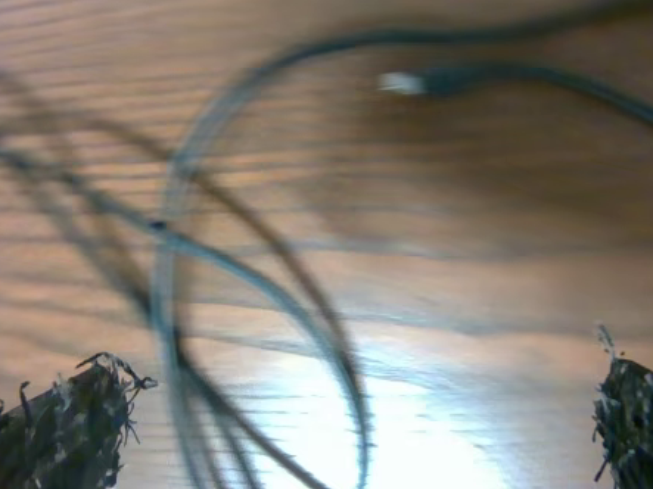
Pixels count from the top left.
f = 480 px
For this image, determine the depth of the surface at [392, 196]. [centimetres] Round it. Approximately 17 cm
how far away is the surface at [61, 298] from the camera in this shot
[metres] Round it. Approximately 0.21 m
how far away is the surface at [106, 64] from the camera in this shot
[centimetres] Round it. Approximately 20 cm
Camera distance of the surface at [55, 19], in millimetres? Approximately 201 mm
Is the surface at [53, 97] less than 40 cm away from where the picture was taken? Yes
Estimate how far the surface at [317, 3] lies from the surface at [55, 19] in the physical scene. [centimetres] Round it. Approximately 11 cm
